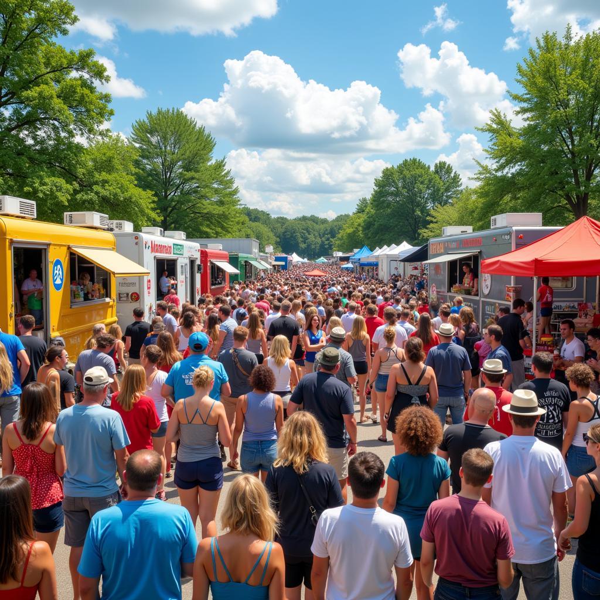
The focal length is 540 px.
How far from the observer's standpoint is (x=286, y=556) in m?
3.46

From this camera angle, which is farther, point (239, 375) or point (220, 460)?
point (239, 375)

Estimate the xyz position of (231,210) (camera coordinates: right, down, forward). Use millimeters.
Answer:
(-5405, -7015, 42594)

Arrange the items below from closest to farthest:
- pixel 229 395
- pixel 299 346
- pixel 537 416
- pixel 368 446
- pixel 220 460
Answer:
pixel 537 416 < pixel 220 460 < pixel 229 395 < pixel 368 446 < pixel 299 346

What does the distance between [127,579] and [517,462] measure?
2445 millimetres

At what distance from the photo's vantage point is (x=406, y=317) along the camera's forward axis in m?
9.30

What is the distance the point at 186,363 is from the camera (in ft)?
18.2

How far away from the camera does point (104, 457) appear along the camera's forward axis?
13.3 feet

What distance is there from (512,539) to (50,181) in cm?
1893

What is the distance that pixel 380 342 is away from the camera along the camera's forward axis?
852 cm

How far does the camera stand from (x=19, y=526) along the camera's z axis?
2621mm

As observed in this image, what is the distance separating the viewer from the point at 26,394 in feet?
13.2

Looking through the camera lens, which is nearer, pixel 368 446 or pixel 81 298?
pixel 368 446

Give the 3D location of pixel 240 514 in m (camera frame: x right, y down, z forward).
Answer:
(-0.28, 1.03, 2.59)

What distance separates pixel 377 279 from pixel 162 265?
28.4 meters

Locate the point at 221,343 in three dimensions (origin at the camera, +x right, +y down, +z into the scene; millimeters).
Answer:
(-1289, 719, 8938)

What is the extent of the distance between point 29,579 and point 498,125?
28947 millimetres

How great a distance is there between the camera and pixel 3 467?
4.01 m

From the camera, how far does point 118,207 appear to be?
23.0 meters

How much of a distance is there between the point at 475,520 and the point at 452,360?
3.71m

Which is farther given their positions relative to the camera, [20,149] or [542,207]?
[542,207]

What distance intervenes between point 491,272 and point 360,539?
7709mm

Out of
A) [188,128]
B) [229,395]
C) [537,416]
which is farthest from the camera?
[188,128]
